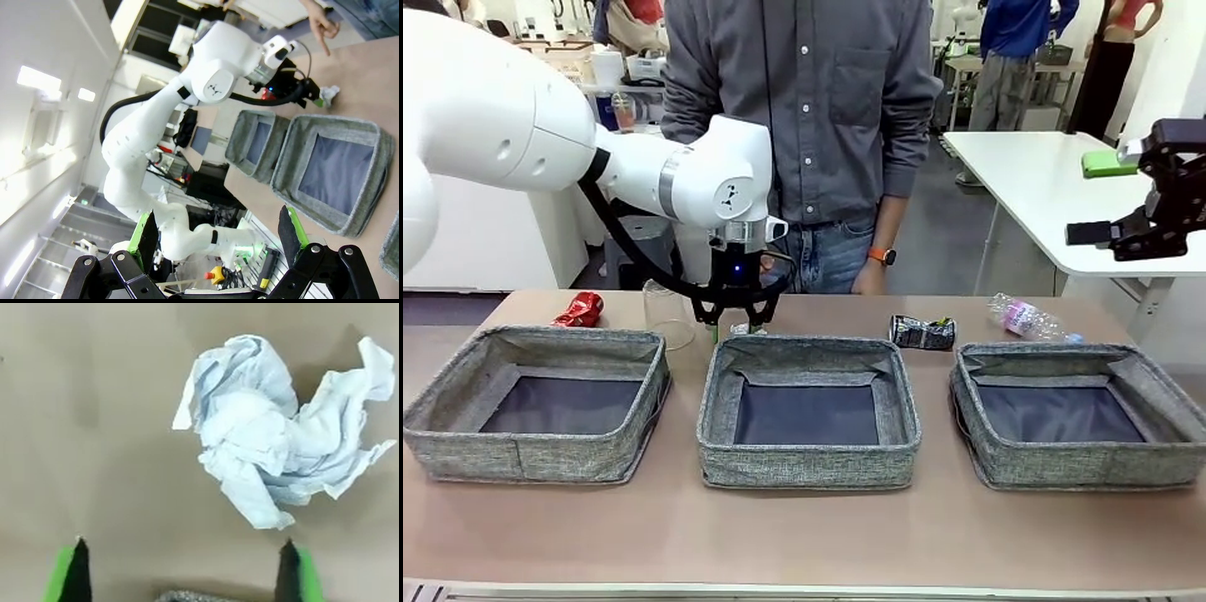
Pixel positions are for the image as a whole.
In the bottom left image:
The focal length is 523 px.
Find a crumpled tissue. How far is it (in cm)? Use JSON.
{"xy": [283, 431], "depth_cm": 14.9}
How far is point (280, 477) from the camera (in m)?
0.16
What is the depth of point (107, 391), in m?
0.16
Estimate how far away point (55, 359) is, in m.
0.16
